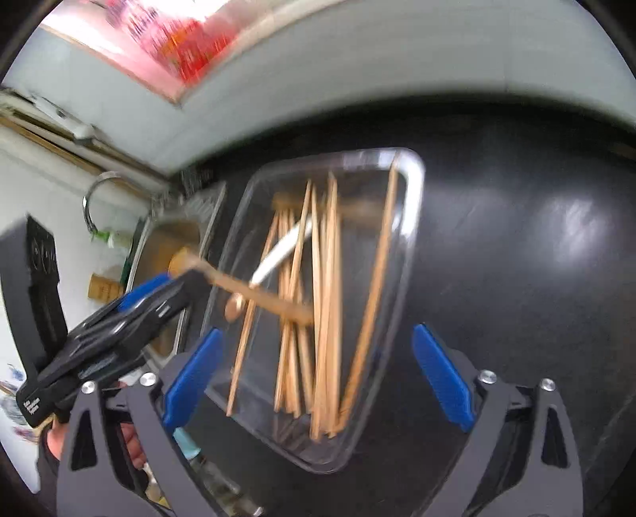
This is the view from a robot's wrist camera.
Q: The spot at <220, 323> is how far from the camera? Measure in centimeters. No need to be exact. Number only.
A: 27
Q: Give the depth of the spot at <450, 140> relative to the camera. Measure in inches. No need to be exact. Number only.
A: 8
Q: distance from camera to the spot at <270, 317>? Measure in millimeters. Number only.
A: 271
